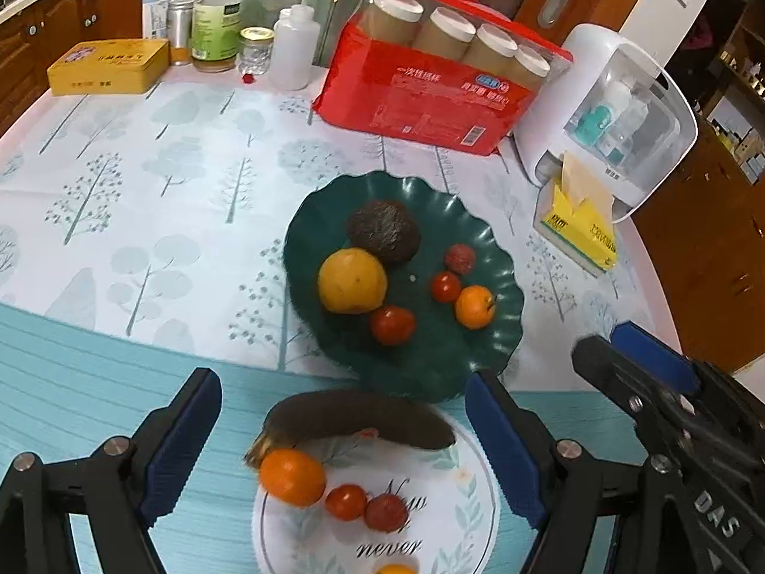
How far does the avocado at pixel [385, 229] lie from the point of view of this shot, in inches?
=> I'd say 11.6 in.
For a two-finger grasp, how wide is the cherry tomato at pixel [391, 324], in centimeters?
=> Close to 3.7 cm.
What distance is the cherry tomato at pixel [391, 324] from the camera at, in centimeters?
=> That's 28.1 cm.
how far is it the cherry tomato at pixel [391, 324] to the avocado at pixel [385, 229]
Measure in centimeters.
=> I get 7.9 cm.
